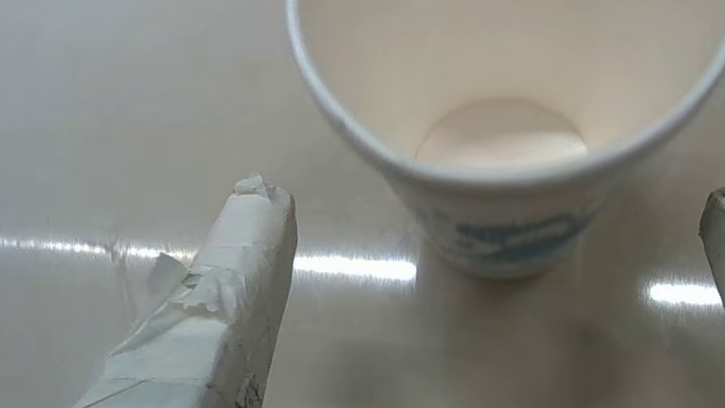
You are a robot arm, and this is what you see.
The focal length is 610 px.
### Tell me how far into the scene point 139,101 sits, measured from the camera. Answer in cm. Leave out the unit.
22.2

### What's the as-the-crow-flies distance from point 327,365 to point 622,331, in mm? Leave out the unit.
83

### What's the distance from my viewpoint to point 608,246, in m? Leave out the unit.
0.170

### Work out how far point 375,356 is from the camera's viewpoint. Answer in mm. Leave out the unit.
172

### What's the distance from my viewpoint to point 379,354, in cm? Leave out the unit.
17.2

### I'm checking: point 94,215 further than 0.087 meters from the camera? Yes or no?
Yes.

